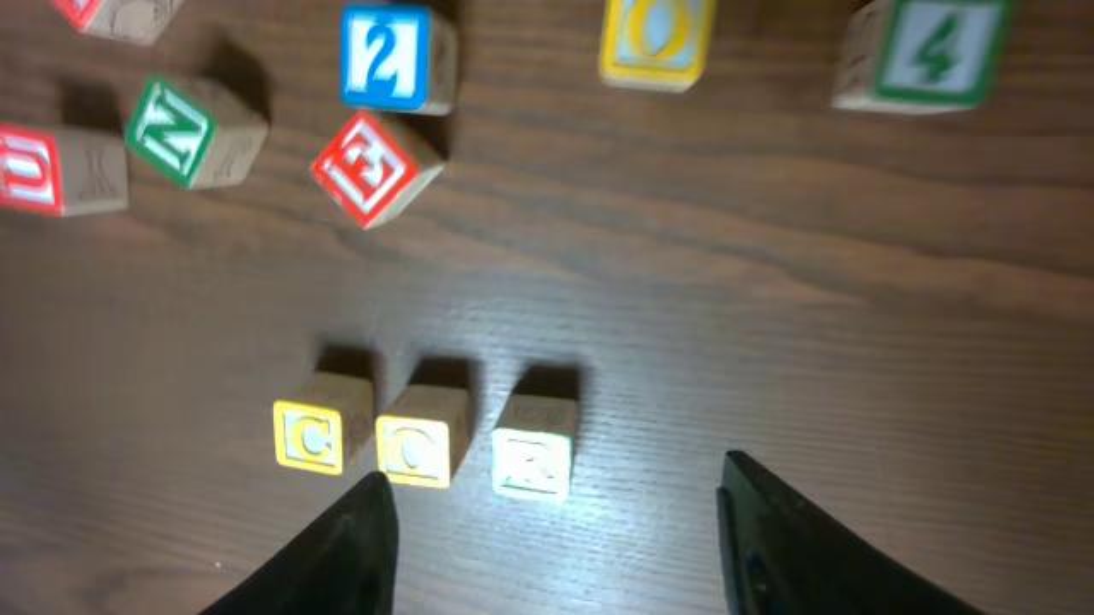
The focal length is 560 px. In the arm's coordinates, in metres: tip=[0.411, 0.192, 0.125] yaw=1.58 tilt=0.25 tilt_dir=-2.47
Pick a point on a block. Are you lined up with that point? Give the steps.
Block: at (397, 35)
Spot straight below the gripper: (595, 316)
Offset right in the image ≈ -0.063 m
Offset up in the image ≈ 0.099 m
Image right, in the arm's axes = (cos(yaw), sin(yaw)) = (cos(1.58), sin(1.58)) = (-0.009, 1.000)
Image up, in the arm's axes = (-sin(yaw), cos(yaw)) = (-1.000, -0.009)
Move = offset right · image right + offset up · image up = -0.063 · (-0.009, 1.000) + 0.099 · (-1.000, -0.009) = (-0.098, -0.064) m
Target = tip + move = (0.411, 0.192) + (-0.098, -0.064) = (0.313, 0.128) m
Length of the move = √((-0.098)² + (-0.064)²) = 0.117 m
Lined up (within 0.02 m)? 0.117 ≥ 0.02, so no
